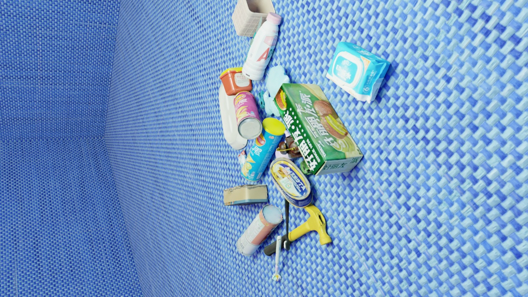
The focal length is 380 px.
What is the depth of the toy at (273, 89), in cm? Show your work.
Opposite edges: (282, 66), (267, 114)
Physical size across the view ≈ 14.5 cm
Size in pixels = √((282 − 267)² + (114 − 66)²) = 50 px
Depth = focal length × physical size ÷ size in pixels = 380 × 14.5 ÷ 50 = 110.2 cm
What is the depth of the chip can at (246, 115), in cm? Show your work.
Opposite edges: (244, 90), (251, 139)
Physical size across the view ≈ 14.6 cm
Size in pixels = √((251 − 244)² + (139 − 90)²) = 49 px
Depth = focal length × physical size ÷ size in pixels = 380 × 14.6 ÷ 49 = 113.2 cm
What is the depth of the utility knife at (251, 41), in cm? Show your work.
Opposite edges: (262, 17), (244, 59)
Physical size across the view ≈ 13.9 cm
Size in pixels = √((262 − 244)² + (59 − 17)²) = 46 px
Depth = focal length × physical size ÷ size in pixels = 380 × 13.9 ÷ 46 = 114.8 cm
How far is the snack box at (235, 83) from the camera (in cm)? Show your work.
Opposite edges: (224, 87), (251, 80)
Physical size across the view ≈ 9.1 cm
Size in pixels = √((251 − 224)² + (87 − 80)²) = 28 px
Depth = focal length × physical size ÷ size in pixels = 380 × 9.1 ÷ 28 = 123.5 cm
